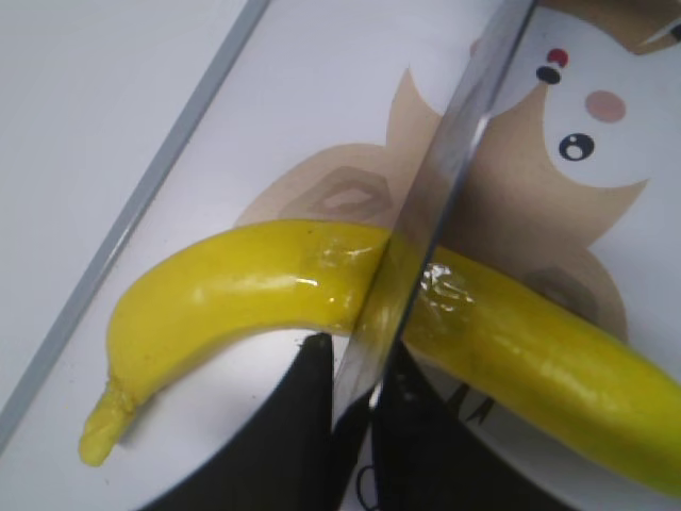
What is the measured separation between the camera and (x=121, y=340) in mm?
151

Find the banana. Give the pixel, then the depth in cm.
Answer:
(234, 287), 14.3 cm

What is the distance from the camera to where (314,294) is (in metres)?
0.140

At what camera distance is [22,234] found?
0.598 feet

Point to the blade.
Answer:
(447, 181)

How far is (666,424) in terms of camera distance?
13.2 centimetres

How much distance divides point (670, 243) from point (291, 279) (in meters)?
0.122

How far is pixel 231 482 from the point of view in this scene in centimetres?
6.6

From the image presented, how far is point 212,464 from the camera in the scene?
2.81 inches

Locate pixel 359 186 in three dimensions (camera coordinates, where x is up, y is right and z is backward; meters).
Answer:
(0.017, 0.006, -0.175)

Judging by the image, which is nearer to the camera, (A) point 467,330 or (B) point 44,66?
(A) point 467,330

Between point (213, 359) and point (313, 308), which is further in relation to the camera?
point (213, 359)

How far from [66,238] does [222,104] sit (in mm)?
70

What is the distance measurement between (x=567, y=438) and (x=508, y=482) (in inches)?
3.21

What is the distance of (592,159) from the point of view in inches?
6.80

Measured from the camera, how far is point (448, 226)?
0.566 feet

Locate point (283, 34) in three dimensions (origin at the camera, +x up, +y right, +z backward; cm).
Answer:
(7.0, -2.0, -18.3)

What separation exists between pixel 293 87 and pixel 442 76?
0.051m

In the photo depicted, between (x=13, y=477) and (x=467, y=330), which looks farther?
(x=13, y=477)
